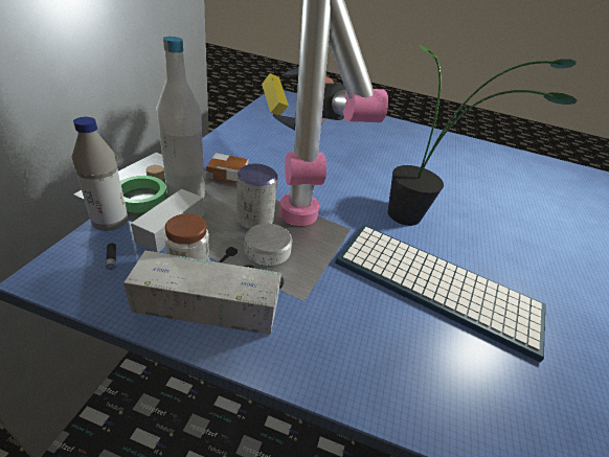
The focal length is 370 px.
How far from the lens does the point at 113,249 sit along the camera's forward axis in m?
0.62

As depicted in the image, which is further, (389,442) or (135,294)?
(135,294)

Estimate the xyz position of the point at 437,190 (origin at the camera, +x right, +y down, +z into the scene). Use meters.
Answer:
(0.269, -0.076, 0.741)

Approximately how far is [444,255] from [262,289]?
404 millimetres

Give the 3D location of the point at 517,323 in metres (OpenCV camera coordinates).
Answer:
(0.349, 0.156, 0.600)

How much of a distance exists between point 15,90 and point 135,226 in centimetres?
44.4

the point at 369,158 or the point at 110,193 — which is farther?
the point at 369,158

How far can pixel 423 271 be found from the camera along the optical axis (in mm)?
669

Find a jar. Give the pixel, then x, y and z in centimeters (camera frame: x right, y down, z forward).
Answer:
(187, 236), at (-17.0, 1.2, 54.0)

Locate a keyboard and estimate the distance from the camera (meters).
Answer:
[449, 290], 0.643 meters

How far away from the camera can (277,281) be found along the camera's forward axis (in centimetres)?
53.9

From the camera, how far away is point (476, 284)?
0.66 metres

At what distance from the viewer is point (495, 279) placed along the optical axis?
0.70 m

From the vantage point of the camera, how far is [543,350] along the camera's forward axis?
0.57 m

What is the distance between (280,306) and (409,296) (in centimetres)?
22.1

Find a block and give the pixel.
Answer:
(157, 218)

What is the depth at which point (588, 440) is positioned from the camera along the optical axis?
0.48m

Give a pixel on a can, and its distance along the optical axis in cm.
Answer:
(255,195), 66.6 cm

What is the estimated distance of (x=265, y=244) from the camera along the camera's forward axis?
0.64m

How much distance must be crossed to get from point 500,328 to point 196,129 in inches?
24.48

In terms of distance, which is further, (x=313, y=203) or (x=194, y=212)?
(x=313, y=203)
